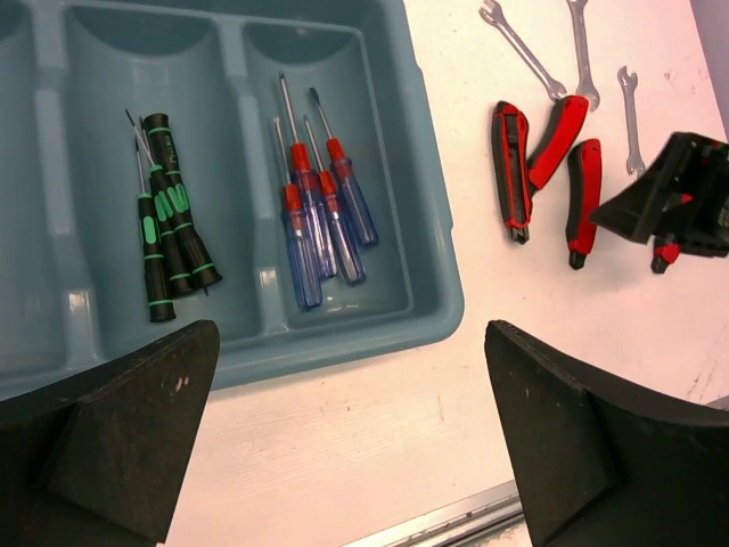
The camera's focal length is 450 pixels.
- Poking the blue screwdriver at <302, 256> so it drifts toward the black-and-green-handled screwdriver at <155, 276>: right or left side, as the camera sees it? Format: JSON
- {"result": "right"}
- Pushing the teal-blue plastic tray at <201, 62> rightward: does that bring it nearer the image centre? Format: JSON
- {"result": "yes"}
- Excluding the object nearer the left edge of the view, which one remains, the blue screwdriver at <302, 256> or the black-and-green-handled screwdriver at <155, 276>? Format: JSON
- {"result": "the blue screwdriver"}
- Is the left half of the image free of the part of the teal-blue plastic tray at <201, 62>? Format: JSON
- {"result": "no"}
